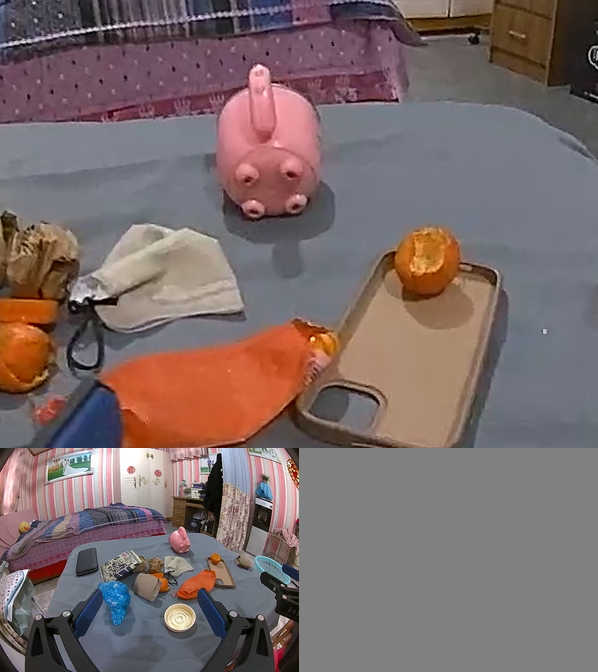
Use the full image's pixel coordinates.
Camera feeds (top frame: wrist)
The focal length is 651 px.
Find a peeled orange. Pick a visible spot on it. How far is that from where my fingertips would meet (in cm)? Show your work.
Where the fingertips would meet: pixel (393, 370), depth: about 12.9 cm
Peeled orange: pixel (429, 261), depth: about 35.4 cm
Forward = object depth - fingertip depth = 35.4 - 12.9 = 22.5 cm
Right of the fingertips: about 2.1 cm
Down from the fingertips: about 0.1 cm
Distance = sqrt(forward^2 + right^2 + down^2) = sqrt(22.5^2 + 2.1^2 + 0.1^2) = 22.6 cm
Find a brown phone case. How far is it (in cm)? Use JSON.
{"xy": [407, 359], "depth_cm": 31.9}
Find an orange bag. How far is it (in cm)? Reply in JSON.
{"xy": [218, 395], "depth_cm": 26.8}
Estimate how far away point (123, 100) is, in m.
1.213
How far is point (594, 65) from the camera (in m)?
2.329
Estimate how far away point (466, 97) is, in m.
2.313
